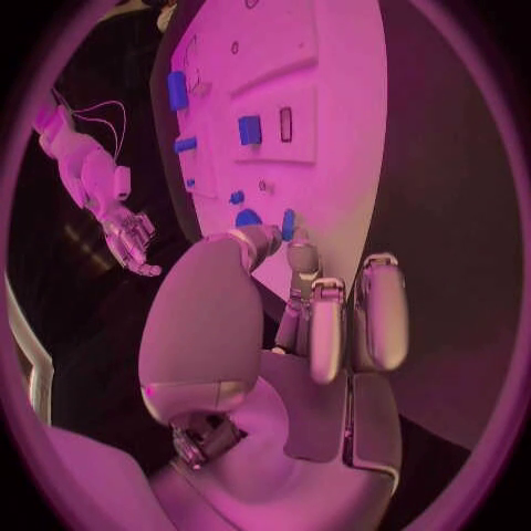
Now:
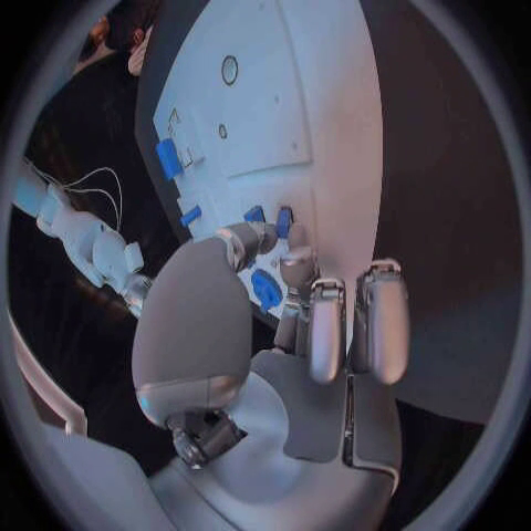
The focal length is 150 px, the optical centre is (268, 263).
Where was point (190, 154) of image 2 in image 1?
[199, 75]
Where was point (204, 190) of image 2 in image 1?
[204, 118]
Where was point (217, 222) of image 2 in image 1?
[210, 151]
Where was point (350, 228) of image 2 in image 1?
[354, 133]
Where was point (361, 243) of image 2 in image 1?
[367, 153]
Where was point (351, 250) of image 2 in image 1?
[355, 163]
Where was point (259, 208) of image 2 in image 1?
[256, 116]
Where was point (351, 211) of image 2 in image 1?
[356, 113]
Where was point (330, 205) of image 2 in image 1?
[333, 106]
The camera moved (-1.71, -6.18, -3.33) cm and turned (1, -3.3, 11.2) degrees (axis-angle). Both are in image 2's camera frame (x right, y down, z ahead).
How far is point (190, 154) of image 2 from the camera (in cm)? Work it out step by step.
In image 1: (199, 75)
Lens distortion: too large to triangulate
Depth ≈ 16.7 cm
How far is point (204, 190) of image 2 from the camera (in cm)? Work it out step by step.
In image 1: (204, 118)
Lens distortion: too large to triangulate
Depth ≈ 22.4 cm
